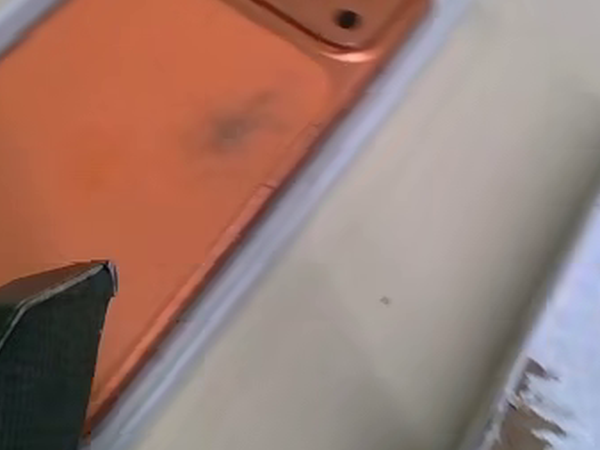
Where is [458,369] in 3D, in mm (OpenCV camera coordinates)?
(39, 36, 172)

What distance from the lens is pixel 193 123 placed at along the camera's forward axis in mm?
174

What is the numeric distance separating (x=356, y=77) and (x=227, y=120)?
0.037 m

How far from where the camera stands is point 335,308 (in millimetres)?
178

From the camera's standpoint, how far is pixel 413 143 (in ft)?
0.669

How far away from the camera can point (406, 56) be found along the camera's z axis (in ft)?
0.700

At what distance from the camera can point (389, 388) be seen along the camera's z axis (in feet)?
0.557

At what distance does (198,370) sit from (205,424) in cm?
1.3

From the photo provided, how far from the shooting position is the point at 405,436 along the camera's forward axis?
16.4 cm

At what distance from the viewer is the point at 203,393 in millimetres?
165

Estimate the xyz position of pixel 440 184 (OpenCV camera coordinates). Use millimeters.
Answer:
(40, -12, 198)

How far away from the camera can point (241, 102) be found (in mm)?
180

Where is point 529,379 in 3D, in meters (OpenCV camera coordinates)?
(0.055, 0.037, 0.168)

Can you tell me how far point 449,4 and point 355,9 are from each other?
4.7 centimetres

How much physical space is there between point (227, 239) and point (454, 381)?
65 millimetres

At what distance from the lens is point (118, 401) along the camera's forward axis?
0.527 feet

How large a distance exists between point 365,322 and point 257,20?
87 mm
